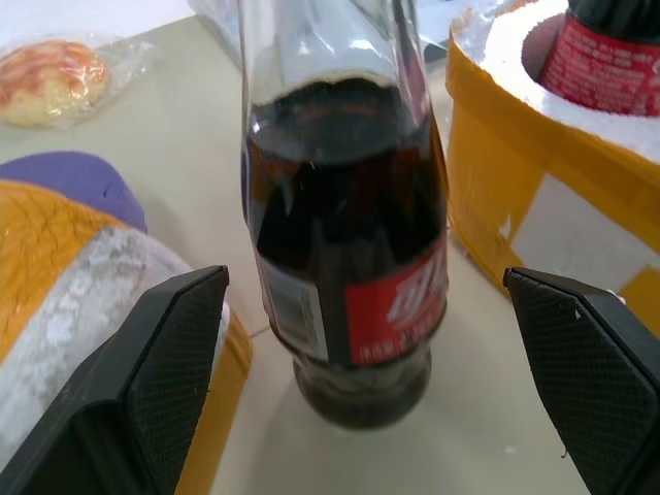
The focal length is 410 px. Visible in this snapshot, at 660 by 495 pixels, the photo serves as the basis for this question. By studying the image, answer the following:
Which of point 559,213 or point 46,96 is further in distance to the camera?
point 46,96

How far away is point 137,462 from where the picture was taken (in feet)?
0.200

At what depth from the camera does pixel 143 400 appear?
0.061 m

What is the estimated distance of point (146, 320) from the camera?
0.232ft

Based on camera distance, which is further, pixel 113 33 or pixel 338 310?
pixel 113 33

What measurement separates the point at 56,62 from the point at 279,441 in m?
0.367

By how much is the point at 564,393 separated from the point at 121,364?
0.079 metres

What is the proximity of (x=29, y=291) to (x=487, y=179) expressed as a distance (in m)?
0.158

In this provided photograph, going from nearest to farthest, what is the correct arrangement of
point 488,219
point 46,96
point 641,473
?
point 641,473
point 488,219
point 46,96

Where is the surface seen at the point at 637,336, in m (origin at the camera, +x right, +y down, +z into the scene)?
(0.050, 0.014, 0.066)

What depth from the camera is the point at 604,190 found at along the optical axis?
0.116 metres

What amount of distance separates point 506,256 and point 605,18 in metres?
0.092

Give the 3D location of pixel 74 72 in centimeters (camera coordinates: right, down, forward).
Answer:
(-21.8, -15.1, 34.5)

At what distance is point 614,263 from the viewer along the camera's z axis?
127 millimetres

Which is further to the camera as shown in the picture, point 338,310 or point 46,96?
point 46,96

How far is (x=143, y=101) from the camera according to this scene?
1.162ft

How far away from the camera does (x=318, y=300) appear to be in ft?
0.324

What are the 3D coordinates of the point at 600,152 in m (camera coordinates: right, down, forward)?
(0.075, -0.027, 0.112)

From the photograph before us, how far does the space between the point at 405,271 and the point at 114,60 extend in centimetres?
41.8

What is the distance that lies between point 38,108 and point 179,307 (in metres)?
0.353

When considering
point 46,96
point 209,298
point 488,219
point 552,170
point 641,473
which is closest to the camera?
point 641,473

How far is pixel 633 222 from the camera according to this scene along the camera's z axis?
0.371ft

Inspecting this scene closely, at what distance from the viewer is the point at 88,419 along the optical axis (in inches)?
2.19
